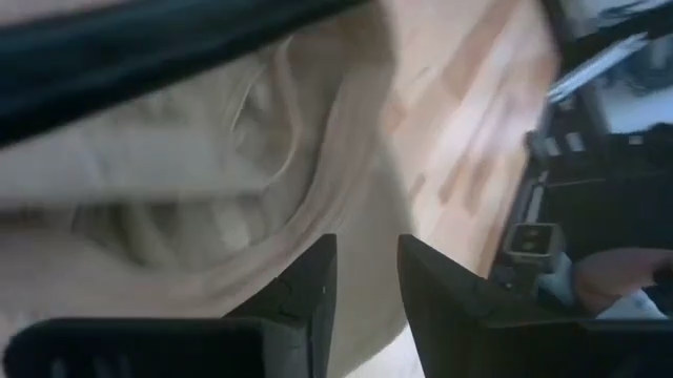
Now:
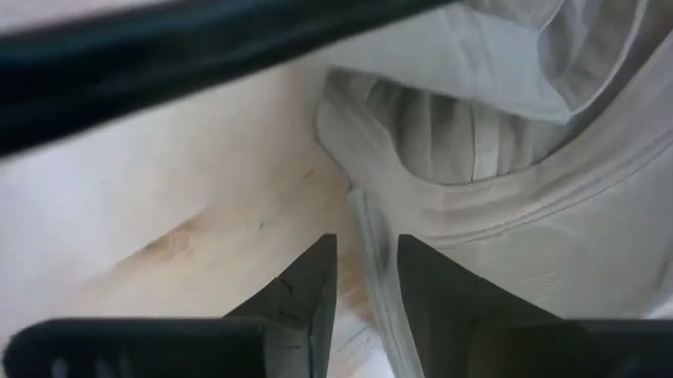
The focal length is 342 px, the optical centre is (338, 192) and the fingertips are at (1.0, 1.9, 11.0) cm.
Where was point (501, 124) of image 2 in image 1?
[241, 204]
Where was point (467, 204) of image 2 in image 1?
[231, 278]
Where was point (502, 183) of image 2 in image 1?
[261, 247]
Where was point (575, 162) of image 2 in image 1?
[316, 209]
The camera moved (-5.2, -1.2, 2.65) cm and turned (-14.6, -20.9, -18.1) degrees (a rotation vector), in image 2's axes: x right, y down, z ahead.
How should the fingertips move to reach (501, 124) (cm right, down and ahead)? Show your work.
In image 1: (241, 204)
Lens distortion: small
Corrected for the turn = (241, 204) rotated by (14.6, 20.9, 18.1) degrees = (381, 106)
Shift in x = 381 - 501 = -120 px
Pixels from centre = 381 - 338 = 43 px
Depth = (focal length · move right - pixels from centre · move ahead) / shift = (342 · (-5.2) - 43 · 2.65) / (-120) = (-1778.4 - 113.95) / (-120) = -1892.35 / (-120) = 15.8 cm
Right of the camera = (x - centre x) · depth / focal length = (501 - 338) · 15.8 / 342 = 7.5 cm
Down from the camera = (y - centre y) · depth / focal length = (124 - 192) · 15.8 / 342 = -3.1 cm
Offset = (right, down, depth) - fingertips = (7.5, -3.1, 15.8) - (1.0, 1.9, 11.0) = (6.5, -5.0, 4.8) cm
Would the fingertips close on that exact spot? no
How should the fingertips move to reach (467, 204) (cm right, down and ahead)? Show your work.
In image 1: (231, 278)
Lens distortion: small
Corrected for the turn = (231, 278) rotated by (14.6, 20.9, 18.1) degrees = (352, 172)
Shift in x = 352 - 467 = -115 px
Pixels from centre = 352 - 338 = 14 px
Depth = (focal length · move right - pixels from centre · move ahead) / shift = (342 · (-5.2) - 14 · 2.65) / (-115) = (-1778.4 - 37.1) / (-115) = -1815.5 / (-115) = 15.8 cm
Right of the camera = (x - centre x) · depth / focal length = (467 - 338) · 15.8 / 342 = 6.0 cm
Down from the camera = (y - centre y) · depth / focal length = (204 - 192) · 15.8 / 342 = 0.6 cm
Offset = (right, down, depth) - fingertips = (6.0, 0.6, 15.8) - (1.0, 1.9, 11.0) = (5.0, -1.3, 4.8) cm
Would the fingertips close on that exact spot? no
